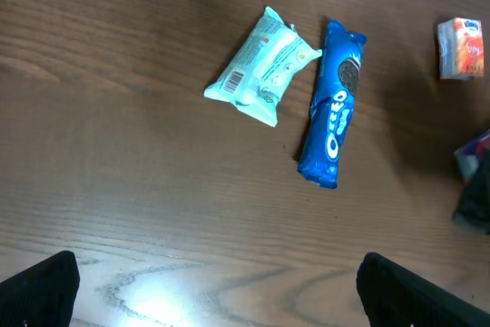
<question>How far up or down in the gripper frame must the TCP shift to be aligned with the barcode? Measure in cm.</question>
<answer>up: 1.4 centimeters</answer>
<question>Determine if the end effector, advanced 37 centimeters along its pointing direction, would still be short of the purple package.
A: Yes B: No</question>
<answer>B</answer>
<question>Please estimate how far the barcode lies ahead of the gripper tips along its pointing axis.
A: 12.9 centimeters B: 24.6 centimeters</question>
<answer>B</answer>
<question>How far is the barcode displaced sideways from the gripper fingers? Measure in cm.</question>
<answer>right: 1.8 centimeters</answer>
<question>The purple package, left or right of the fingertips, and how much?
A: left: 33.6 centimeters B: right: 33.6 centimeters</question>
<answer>B</answer>
